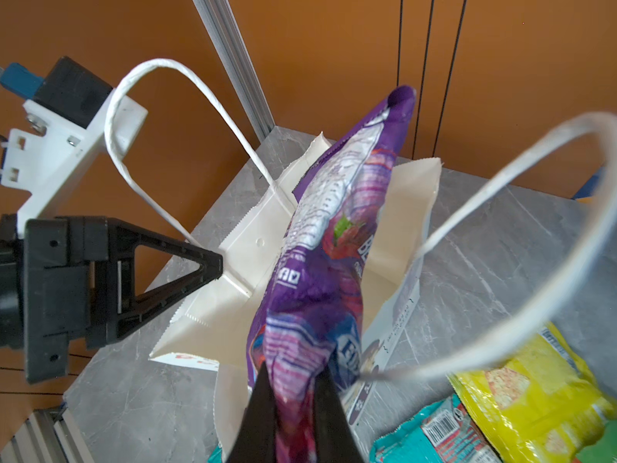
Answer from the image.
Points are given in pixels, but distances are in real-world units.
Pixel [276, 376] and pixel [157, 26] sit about 55.2 centimetres from each other.
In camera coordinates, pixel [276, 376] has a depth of 7.6 centimetres.
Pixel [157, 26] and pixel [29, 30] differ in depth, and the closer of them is pixel [29, 30].
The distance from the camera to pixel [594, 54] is 28.8 centimetres.
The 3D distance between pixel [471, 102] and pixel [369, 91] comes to 15.9 centimetres.
